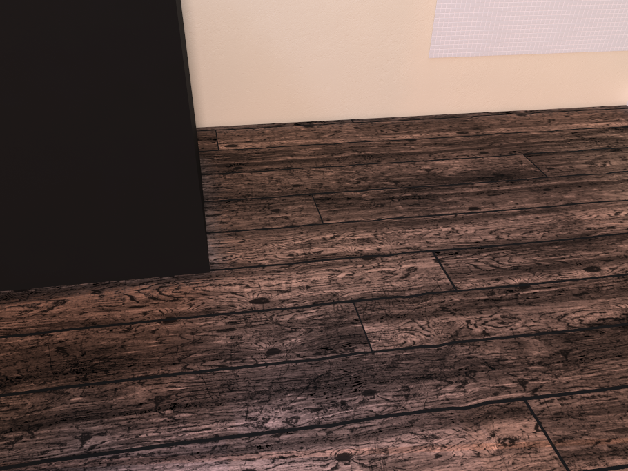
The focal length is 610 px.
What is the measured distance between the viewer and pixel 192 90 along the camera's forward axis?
8.47ft

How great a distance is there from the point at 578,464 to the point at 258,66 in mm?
1936

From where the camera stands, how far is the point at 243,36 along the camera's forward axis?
250 centimetres

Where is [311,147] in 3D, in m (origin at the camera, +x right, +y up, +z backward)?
(-0.01, 0.36, -2.53)

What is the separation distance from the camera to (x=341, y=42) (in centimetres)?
258

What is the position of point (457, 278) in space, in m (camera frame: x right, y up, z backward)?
(0.42, -0.12, -1.77)

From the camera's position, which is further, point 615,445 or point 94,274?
point 94,274

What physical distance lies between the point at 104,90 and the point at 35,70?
5.7 inches

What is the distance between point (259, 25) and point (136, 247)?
1.21 meters

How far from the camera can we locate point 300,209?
209cm

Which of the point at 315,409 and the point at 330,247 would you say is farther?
the point at 330,247

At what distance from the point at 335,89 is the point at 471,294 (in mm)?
1313

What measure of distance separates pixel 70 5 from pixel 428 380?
114 cm

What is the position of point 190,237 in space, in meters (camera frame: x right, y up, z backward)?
(-0.34, -0.01, -1.69)

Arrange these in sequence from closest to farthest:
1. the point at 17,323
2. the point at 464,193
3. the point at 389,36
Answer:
the point at 17,323
the point at 464,193
the point at 389,36

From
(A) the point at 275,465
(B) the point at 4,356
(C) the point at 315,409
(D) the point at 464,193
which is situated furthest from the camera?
(D) the point at 464,193

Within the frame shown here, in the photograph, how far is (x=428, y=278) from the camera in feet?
5.81

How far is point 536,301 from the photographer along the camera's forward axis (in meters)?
1.69

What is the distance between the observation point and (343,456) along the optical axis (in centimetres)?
126

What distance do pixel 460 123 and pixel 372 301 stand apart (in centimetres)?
138

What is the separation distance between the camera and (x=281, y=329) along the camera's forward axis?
158cm

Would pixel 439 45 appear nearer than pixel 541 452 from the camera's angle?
No

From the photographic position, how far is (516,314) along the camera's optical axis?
5.39ft
